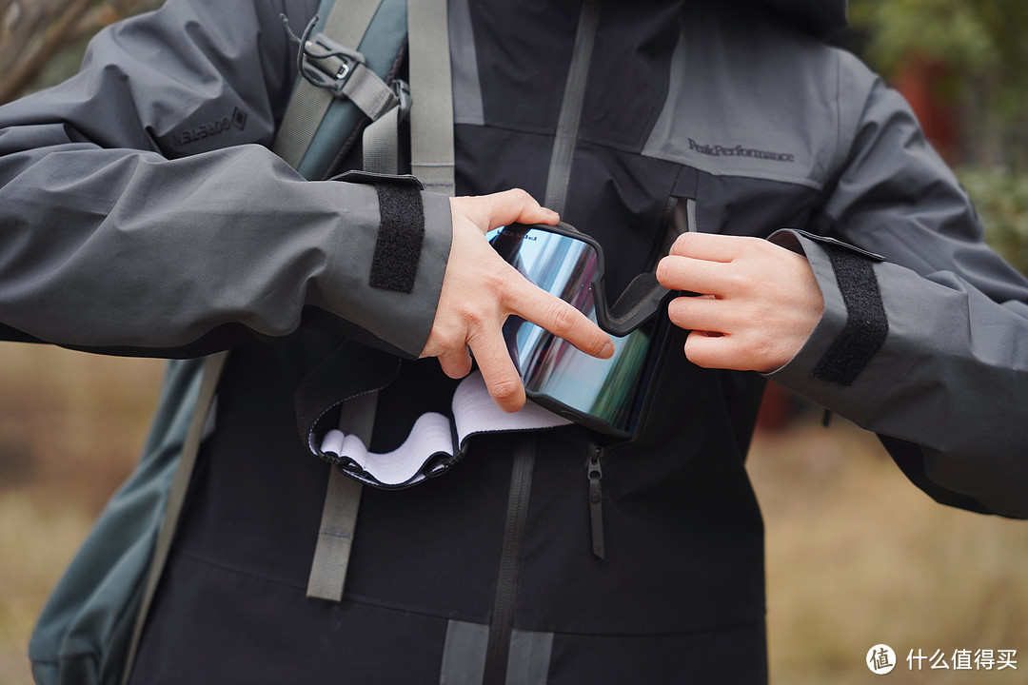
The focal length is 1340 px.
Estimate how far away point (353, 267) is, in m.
0.765
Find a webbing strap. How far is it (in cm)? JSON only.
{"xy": [341, 509], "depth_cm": 85.8}
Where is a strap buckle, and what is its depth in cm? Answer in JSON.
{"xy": [328, 64], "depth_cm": 84.1}
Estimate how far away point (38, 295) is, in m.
0.759
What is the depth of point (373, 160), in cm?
83.5
